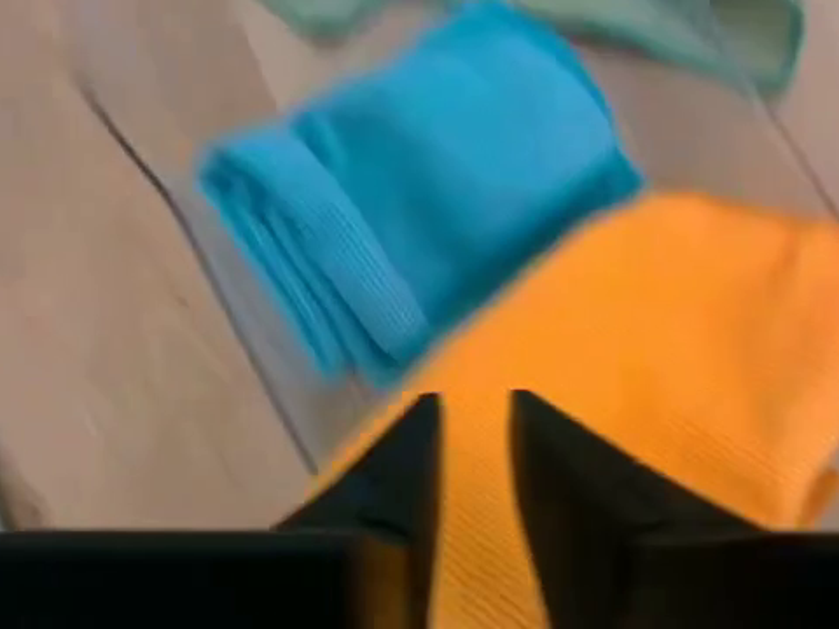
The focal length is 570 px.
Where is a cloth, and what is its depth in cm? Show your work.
Position in the image: (390, 198)
Endpoints: (267, 287), (586, 76)
Size in pixels = sqrt((586 - 267)^2 + (287 - 76)^2) = 382 px
True size: about 13.4 cm
Depth = focal length * true size / size in pixels = 570 * 13.4 / 382 = 20.0 cm
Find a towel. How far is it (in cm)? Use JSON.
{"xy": [733, 41], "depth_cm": 23.3}
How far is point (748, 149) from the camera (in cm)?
24.0
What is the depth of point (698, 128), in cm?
24.2
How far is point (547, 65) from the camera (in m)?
0.199
